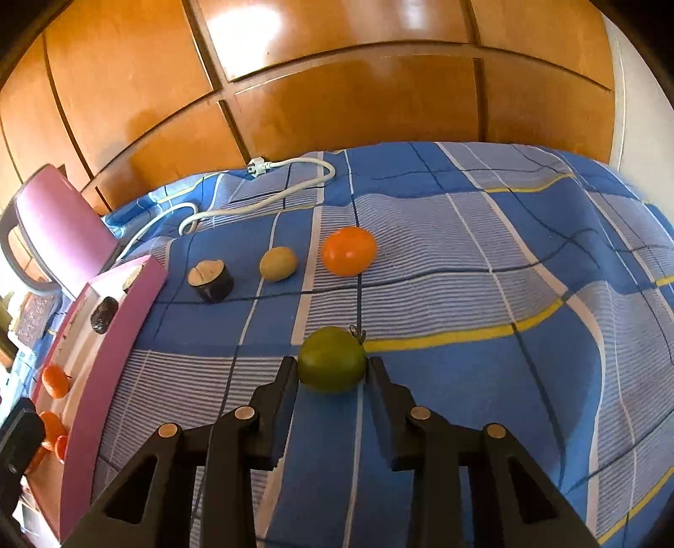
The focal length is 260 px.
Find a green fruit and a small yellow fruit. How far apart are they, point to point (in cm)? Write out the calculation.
Green fruit: pixel (332, 359), depth ~ 11.1 cm
Small yellow fruit: pixel (278, 264), depth ~ 18.6 cm
Gap in the image plane ~ 6.4 cm
Depth gap = 18.6 - 11.1 = 7.5 cm
Total distance = sqrt(gap in the image plane**2 + depth gap**2) = sqrt(6.4**2 + 7.5**2) = 9.9 cm
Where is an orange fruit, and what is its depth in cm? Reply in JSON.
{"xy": [349, 251], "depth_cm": 16.7}
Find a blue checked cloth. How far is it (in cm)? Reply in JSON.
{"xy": [485, 380], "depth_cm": 11.0}
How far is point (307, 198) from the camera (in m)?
0.264
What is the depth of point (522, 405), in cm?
9.2
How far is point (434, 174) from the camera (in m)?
0.248
